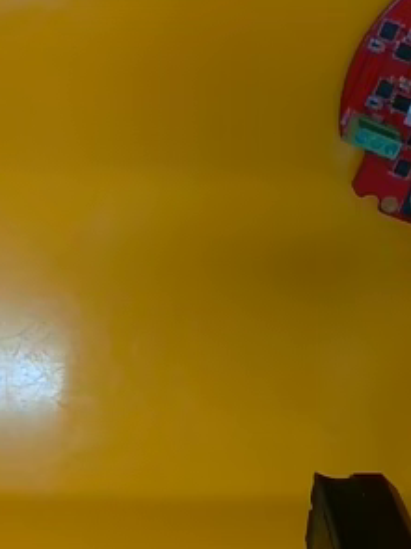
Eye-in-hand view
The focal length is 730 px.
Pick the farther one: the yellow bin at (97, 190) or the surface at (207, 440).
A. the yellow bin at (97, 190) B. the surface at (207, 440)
B
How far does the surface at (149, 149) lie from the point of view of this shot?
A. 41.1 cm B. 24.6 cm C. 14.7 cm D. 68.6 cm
B
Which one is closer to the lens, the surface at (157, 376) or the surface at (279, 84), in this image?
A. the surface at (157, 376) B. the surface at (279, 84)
B
